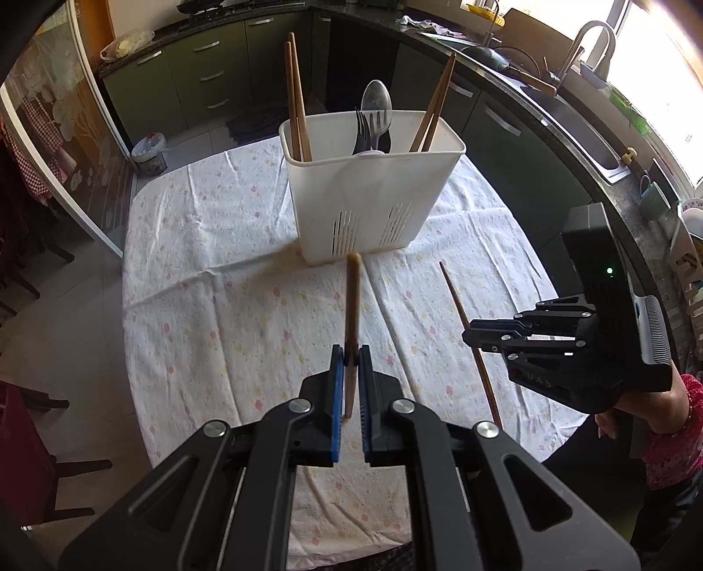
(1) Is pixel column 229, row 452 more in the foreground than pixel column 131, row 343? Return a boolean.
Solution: True
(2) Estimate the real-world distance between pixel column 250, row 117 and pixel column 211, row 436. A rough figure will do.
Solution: 198cm.
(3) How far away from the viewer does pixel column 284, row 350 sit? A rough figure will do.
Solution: 27cm.
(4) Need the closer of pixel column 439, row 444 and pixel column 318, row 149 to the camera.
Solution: Pixel column 439, row 444.
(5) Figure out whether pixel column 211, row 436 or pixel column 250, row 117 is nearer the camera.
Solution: Pixel column 211, row 436.
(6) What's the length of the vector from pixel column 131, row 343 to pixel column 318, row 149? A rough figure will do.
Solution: 31cm.
